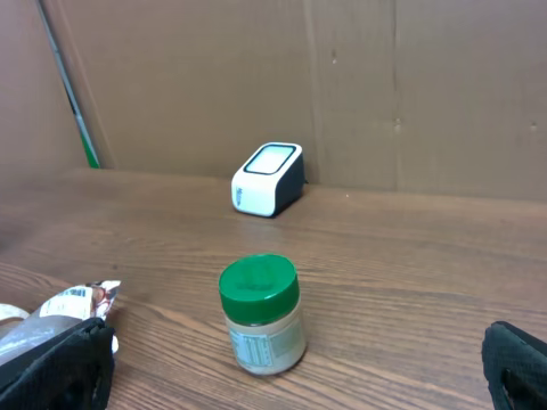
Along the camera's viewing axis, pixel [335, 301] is 15.5 inches out.
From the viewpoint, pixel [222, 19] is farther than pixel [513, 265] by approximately 10.9 inches.
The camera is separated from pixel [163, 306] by 17.0 inches.
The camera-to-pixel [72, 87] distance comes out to 39.3 inches.
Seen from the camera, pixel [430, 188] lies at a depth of 23.5 inches.
